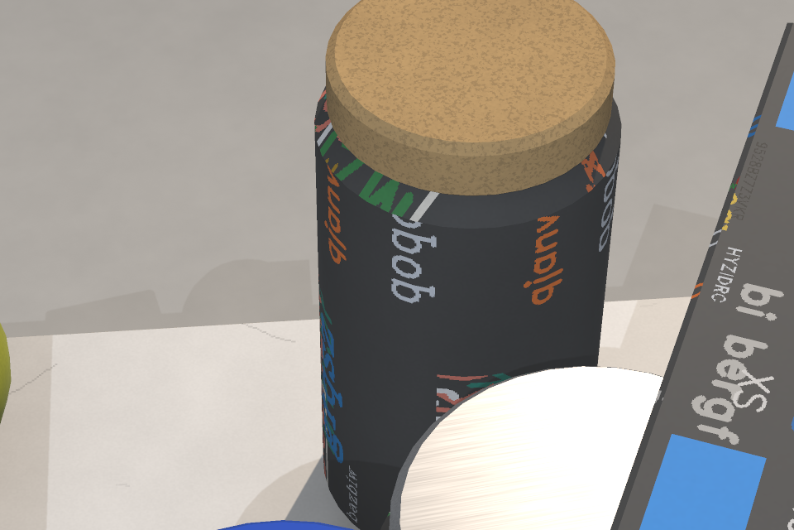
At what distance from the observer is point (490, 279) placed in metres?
0.479

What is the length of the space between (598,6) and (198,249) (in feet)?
1.554

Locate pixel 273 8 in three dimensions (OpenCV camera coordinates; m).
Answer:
(-0.113, -0.235, 2.038)

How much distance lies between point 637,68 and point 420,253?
5.019 feet

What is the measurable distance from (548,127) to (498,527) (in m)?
0.090

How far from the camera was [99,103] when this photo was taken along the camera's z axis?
1.942 metres

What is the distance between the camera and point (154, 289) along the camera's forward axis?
1.781 meters

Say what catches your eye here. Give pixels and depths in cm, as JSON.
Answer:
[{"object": "jar", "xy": [454, 217], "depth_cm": 46.8}]

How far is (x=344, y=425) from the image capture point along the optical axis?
1.753 feet

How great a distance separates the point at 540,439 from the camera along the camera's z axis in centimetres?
43.1

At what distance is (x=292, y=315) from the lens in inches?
69.35

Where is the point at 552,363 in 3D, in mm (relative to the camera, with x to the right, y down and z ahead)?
(35, 23, 507)

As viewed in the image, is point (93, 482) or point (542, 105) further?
point (93, 482)

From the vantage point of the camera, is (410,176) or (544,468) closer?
(544,468)

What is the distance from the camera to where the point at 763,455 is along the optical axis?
0.716 feet

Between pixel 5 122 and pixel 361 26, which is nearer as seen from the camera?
pixel 361 26

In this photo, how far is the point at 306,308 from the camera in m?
1.768

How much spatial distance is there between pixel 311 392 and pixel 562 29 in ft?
0.503
